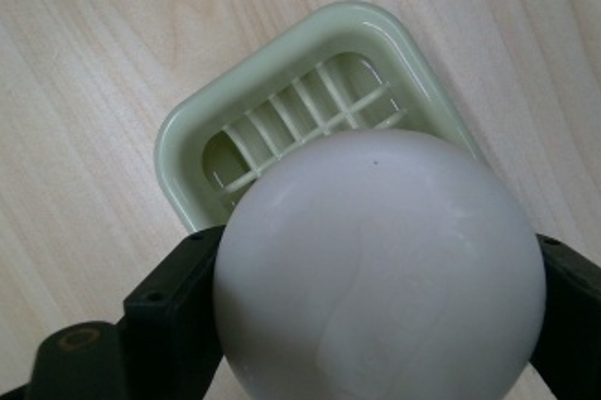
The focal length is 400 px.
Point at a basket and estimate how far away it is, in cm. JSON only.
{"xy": [216, 120], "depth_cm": 11.8}
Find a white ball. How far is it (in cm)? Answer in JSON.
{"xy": [377, 284], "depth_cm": 6.8}
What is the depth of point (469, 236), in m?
0.07
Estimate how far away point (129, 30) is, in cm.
14.3
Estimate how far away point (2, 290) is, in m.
0.16
